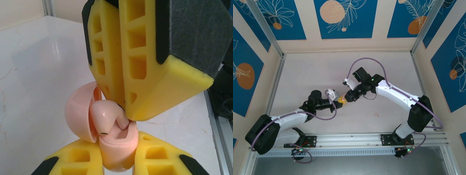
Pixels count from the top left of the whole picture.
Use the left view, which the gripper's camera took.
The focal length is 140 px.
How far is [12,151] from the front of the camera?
0.704 ft

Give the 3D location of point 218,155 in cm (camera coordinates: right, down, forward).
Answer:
(17.8, 12.0, 24.8)

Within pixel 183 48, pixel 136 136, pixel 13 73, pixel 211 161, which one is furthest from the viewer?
pixel 13 73

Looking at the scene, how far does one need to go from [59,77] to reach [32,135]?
158 mm

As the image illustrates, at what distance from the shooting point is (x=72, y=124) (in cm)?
6.6

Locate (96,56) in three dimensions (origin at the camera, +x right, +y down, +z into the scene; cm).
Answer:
(-1.2, -1.8, 8.5)

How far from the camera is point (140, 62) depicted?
63 millimetres

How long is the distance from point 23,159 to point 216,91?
0.435 m

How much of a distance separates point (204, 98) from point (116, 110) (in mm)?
365

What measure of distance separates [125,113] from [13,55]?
0.461 m

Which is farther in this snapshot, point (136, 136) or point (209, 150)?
point (209, 150)

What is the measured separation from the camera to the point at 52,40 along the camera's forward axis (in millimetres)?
508

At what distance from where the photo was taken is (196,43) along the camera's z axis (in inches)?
1.97

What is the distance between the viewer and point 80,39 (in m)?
0.539

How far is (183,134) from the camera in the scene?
0.271m

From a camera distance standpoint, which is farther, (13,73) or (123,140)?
(13,73)

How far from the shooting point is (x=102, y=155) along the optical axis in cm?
6.9
